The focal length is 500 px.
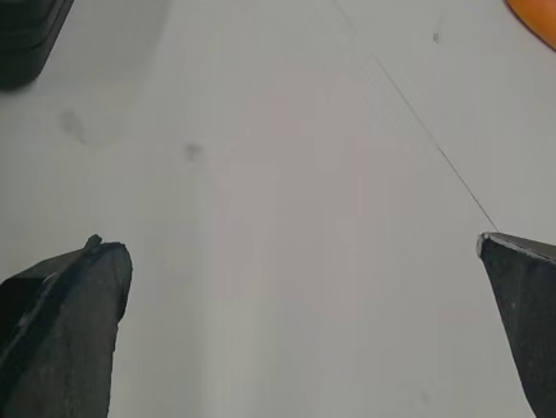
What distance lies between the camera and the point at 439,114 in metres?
0.295

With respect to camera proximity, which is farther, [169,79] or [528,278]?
[169,79]

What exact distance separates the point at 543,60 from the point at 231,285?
330mm

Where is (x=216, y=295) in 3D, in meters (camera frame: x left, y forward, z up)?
(0.023, 0.187, -0.032)

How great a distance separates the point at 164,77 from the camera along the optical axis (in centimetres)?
21.7

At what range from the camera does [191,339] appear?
0.176m

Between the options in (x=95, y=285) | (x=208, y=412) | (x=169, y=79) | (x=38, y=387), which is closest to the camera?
(x=38, y=387)

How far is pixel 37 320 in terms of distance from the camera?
0.210 ft

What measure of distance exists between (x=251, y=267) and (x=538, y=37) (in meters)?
0.339

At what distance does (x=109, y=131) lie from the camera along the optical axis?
0.192 metres

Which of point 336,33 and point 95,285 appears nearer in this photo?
point 95,285

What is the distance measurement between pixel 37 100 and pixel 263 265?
0.105m

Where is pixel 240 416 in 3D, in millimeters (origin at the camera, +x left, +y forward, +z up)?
(13, 172, -71)

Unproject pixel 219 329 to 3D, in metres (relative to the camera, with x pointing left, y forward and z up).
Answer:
(0.022, 0.182, -0.043)

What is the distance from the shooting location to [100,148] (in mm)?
187

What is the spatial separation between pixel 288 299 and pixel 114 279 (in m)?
0.113

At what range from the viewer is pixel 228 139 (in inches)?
8.63

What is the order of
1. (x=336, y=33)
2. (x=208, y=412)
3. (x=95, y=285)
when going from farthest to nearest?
(x=336, y=33) > (x=208, y=412) > (x=95, y=285)

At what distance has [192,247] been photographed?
0.190m

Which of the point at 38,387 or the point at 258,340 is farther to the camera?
the point at 258,340

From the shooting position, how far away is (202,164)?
208 millimetres

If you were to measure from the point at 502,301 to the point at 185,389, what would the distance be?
11.2 cm
